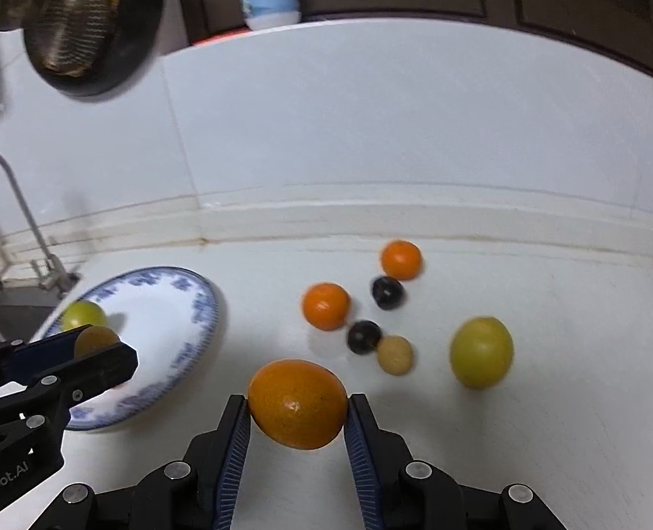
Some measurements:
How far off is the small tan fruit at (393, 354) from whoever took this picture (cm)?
23.7 cm from the camera.
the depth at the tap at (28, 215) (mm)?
The depth is 343 mm.
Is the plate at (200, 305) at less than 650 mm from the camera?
yes
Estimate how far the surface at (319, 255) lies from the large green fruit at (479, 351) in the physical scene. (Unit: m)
Around 0.219 m, point to point.
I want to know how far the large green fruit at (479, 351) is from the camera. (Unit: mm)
It's about 210 mm away.
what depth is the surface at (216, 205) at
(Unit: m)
0.424 m from the camera.
